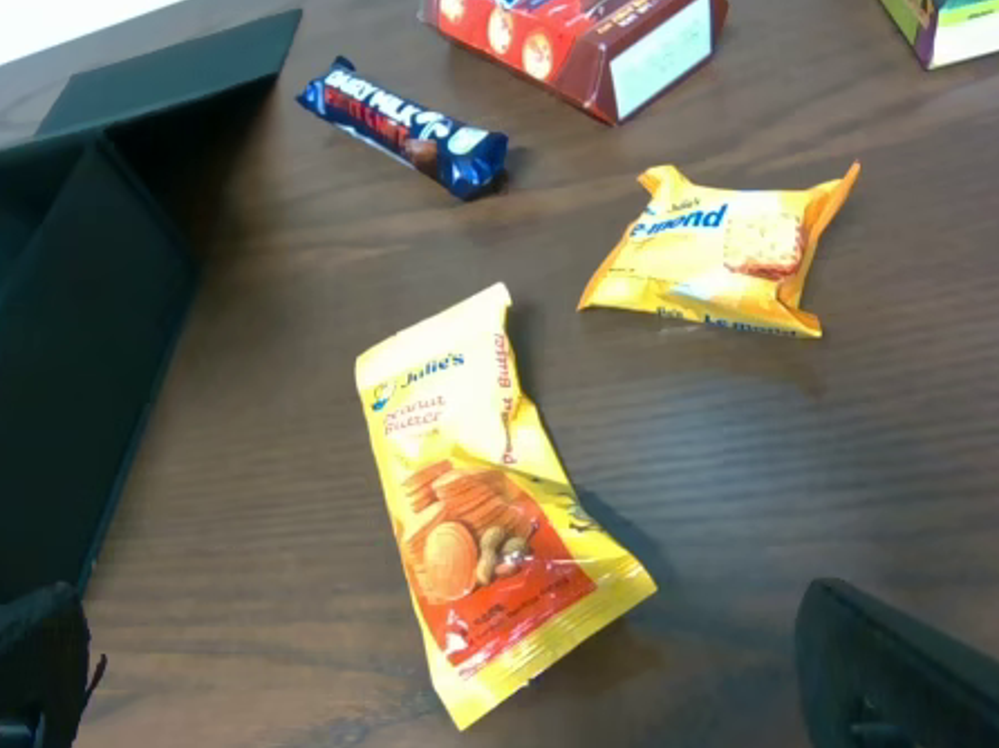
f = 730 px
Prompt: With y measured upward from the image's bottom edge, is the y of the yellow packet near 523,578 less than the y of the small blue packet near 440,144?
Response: yes

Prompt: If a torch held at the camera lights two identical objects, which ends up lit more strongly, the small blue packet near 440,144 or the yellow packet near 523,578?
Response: the yellow packet

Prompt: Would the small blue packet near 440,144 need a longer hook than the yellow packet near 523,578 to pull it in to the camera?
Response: yes

